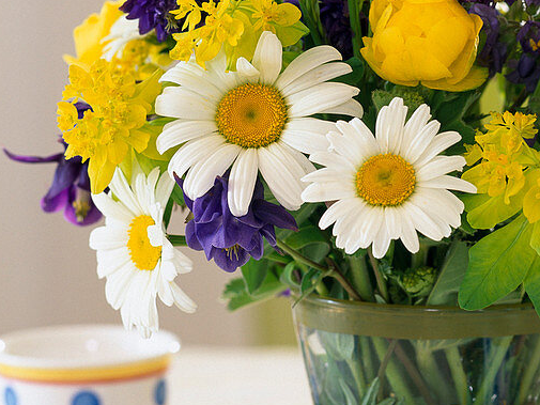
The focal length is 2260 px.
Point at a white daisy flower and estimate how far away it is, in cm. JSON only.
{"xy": [250, 119], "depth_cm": 83.0}
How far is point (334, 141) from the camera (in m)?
0.813
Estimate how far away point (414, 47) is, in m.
0.819
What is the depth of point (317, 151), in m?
0.816
